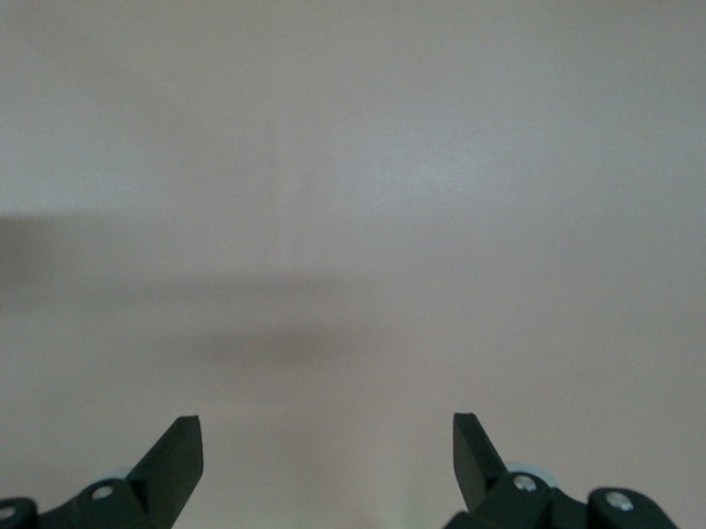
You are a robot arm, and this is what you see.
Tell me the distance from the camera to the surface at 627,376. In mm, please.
652 mm.
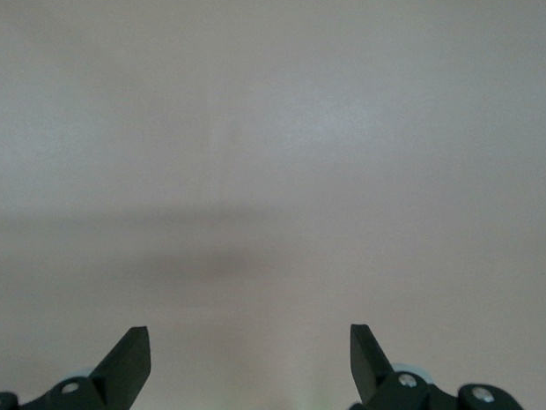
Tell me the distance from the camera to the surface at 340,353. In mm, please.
673 mm.
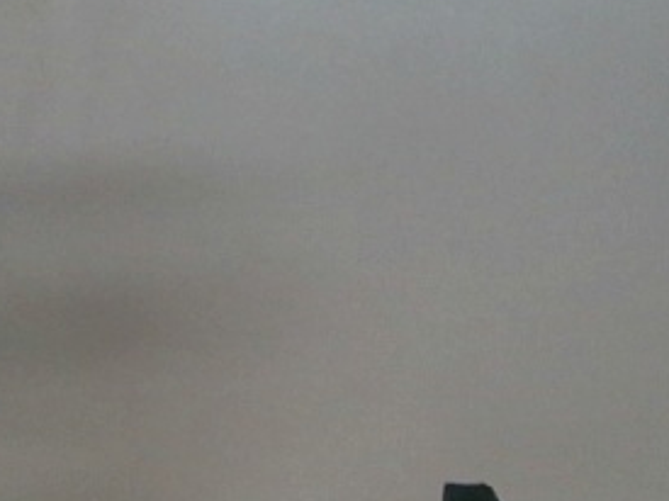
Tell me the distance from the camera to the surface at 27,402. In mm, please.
653 mm.
